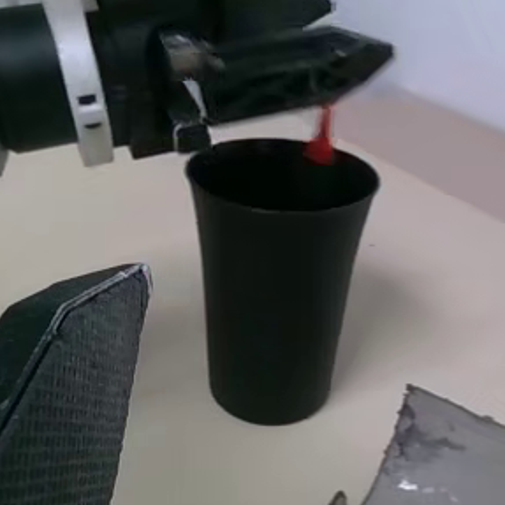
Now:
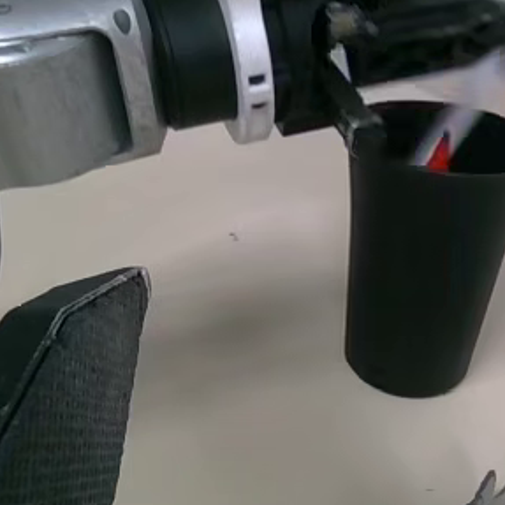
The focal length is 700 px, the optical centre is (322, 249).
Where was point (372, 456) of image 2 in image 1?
[232, 487]
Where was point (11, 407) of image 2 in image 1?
on the gripper
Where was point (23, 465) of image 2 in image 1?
on the gripper
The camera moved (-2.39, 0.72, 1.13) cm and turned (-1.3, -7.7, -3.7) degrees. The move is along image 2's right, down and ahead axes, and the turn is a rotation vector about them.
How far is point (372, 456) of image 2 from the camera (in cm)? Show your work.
In image 1: (232, 487)
Lens distortion: small
Corrected for the turn = (232, 487) rotated by (1.3, 7.7, 3.7) degrees = (312, 464)
Parallax in x = 312 − 372 = -60 px
Pixels from centre = 312 − 322 = -10 px
Depth = (focal length × move right − pixels from centre × move ahead) / parallax = (700 × (-2.39) − (-10) × 1.13) / (-60) = (-1673 − (-11.3)) / (-60) = -1661.7 / (-60) = 27.7 cm
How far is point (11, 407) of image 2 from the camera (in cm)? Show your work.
In image 1: it moves with the camera, so can't triangulate
Depth ≈ 6.3 cm
